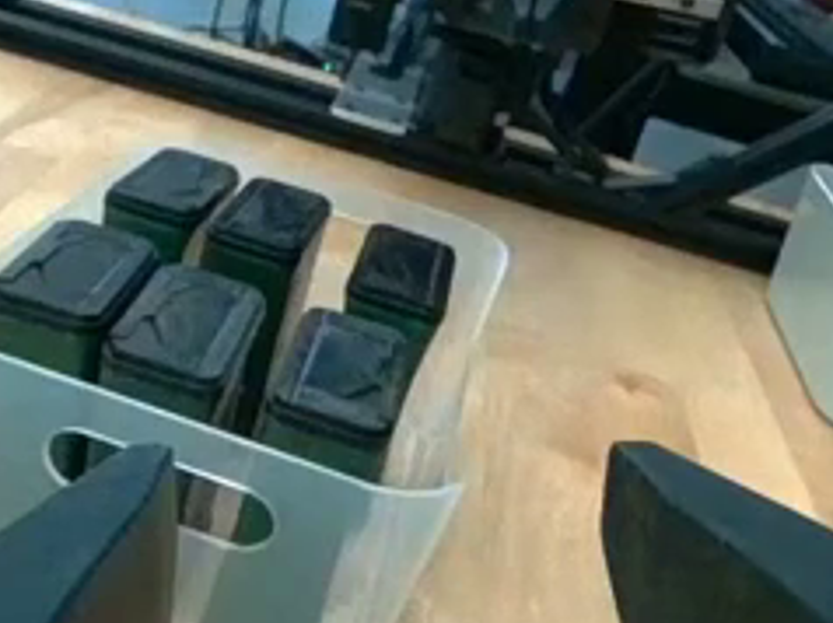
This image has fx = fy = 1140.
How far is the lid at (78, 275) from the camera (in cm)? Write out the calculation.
True span ≈ 3.2 cm
Edges: (16, 260), (135, 290)
Span in pixels = sqrt((135 - 16)^2 + (290 - 260)^2) = 123 px
Distance from the camera = focal length * true span / span in pixels = 1140 * 3.2 / 123 = 29.7 cm
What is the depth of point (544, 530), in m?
0.402
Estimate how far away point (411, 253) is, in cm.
36.9
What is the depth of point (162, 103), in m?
0.730
